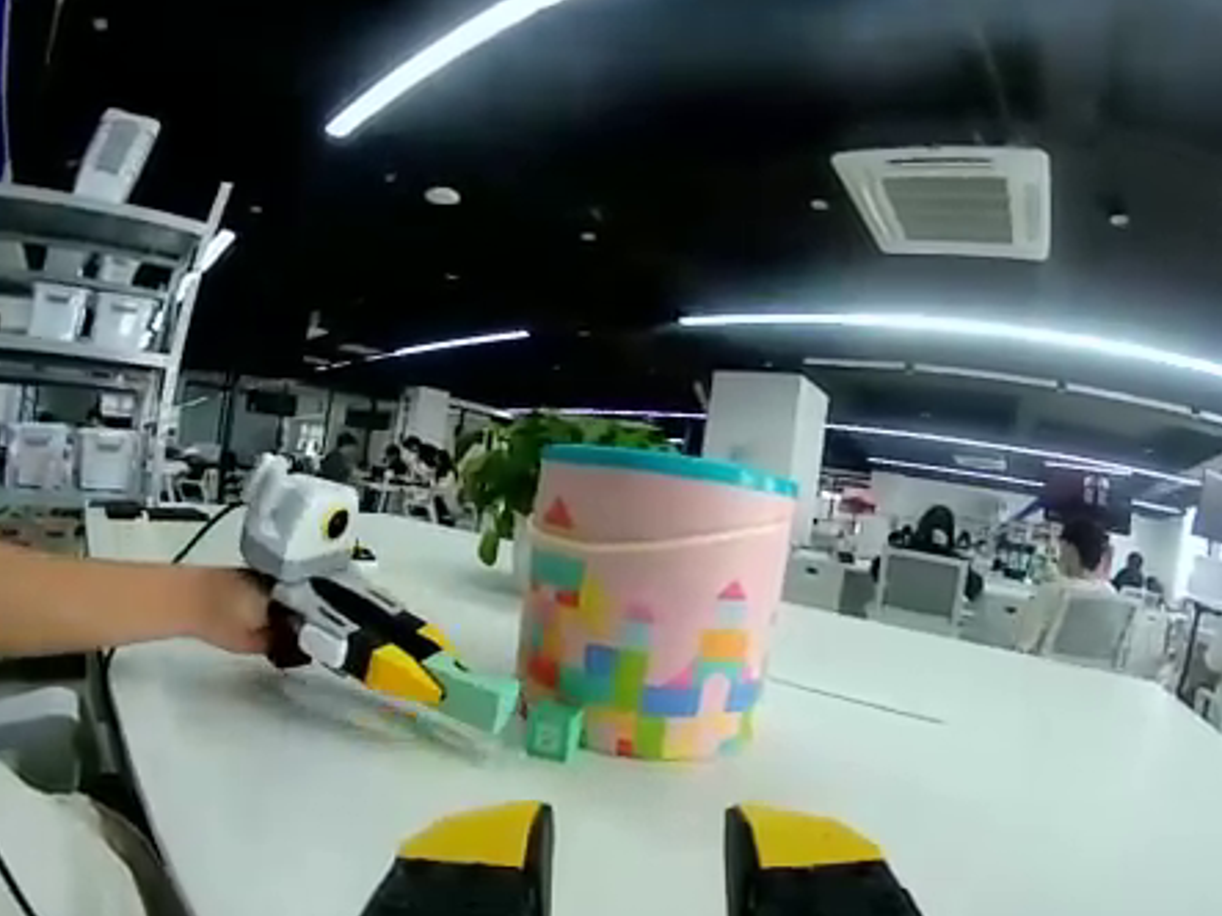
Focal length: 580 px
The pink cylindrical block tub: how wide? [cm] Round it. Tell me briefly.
roughly 17 cm
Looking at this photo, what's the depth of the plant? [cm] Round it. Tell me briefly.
It's about 85 cm away.
